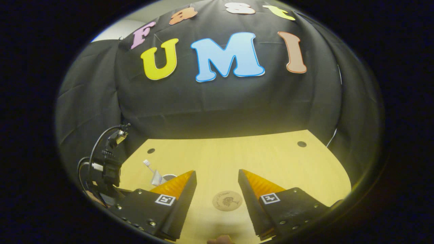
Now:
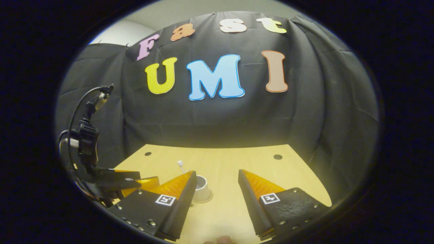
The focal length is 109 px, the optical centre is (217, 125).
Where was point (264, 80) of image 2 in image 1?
[283, 60]
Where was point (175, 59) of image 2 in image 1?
[176, 40]
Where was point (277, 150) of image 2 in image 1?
[297, 136]
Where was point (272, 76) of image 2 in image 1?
[292, 56]
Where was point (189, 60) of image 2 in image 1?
[193, 40]
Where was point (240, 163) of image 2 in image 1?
[265, 153]
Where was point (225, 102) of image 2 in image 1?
[241, 82]
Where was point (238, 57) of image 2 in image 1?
[252, 34]
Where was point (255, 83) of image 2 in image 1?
[274, 62]
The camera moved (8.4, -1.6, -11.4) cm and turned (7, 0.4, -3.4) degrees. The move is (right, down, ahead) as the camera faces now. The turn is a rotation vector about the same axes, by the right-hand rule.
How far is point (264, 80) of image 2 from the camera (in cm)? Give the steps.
Same point in image 1: (283, 60)
Lens distortion: too large to triangulate
Depth ≈ 54.9 cm
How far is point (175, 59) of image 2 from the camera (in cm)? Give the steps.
Same point in image 1: (176, 40)
Lens distortion: too large to triangulate
Depth ≈ 63.2 cm
